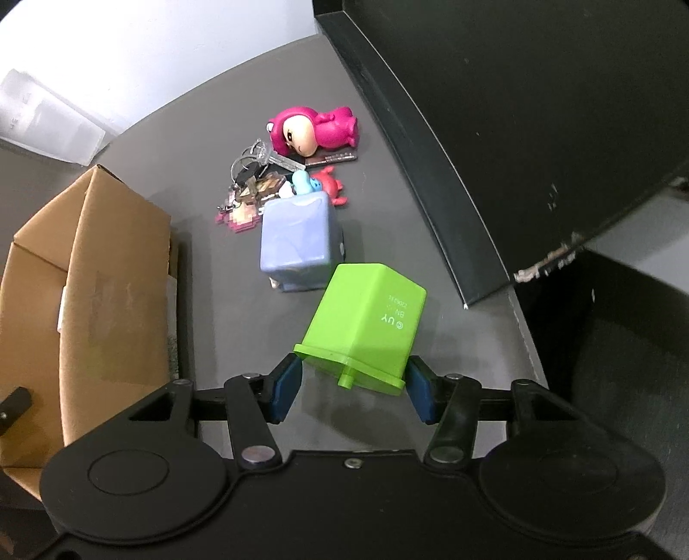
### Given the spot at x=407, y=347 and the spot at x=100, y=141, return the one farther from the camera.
spot at x=100, y=141

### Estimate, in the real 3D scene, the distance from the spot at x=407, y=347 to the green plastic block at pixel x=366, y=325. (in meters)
0.022

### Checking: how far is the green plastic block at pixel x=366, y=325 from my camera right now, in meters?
0.130

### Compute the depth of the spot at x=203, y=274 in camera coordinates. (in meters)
0.222

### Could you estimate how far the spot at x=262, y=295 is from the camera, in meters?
0.212

